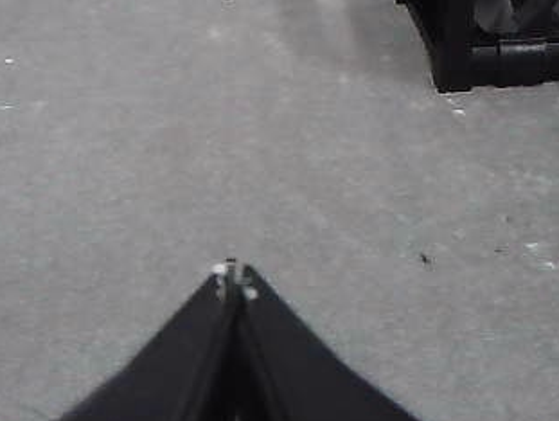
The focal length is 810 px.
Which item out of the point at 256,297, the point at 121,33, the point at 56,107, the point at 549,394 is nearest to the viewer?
the point at 256,297

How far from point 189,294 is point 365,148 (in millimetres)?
115

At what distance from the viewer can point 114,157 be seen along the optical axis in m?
0.36

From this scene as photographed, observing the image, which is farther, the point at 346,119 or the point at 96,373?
the point at 346,119

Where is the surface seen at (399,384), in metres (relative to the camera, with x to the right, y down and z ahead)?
(0.038, 0.054, 0.268)

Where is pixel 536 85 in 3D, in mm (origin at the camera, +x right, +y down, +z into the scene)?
(127, -62, 409)

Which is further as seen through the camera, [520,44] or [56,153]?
[520,44]

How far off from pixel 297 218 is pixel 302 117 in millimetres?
75

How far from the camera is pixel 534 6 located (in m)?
0.41

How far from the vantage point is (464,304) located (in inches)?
11.58

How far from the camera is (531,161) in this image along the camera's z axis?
0.36m

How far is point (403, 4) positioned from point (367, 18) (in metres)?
0.03

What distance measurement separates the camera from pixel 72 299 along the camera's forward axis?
29.6 cm

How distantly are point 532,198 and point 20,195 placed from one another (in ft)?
0.70

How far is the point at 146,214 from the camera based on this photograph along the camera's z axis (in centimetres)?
33.3

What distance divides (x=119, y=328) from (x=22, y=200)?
88 millimetres

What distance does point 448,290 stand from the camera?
29.9cm

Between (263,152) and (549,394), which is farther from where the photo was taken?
(263,152)

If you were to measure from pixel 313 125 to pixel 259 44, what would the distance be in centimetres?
8.8

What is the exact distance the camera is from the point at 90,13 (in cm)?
48.3

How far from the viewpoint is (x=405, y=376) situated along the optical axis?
270 mm

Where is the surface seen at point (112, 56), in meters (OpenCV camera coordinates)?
(-0.092, -0.084, 0.439)

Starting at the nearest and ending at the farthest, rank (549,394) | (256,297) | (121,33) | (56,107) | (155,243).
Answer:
(256,297)
(549,394)
(155,243)
(56,107)
(121,33)
